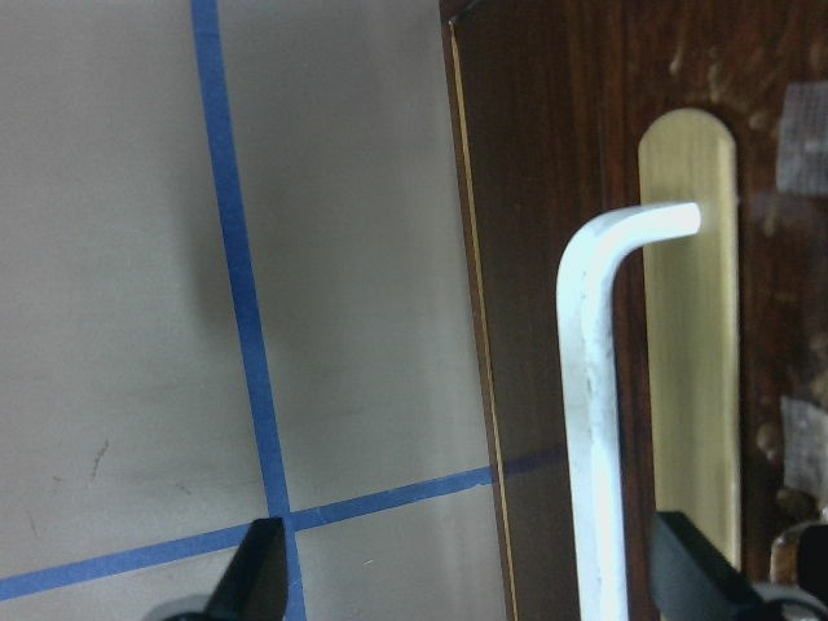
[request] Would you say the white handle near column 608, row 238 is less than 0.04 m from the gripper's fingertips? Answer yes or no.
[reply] No
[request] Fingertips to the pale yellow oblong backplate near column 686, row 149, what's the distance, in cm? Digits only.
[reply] 11.1
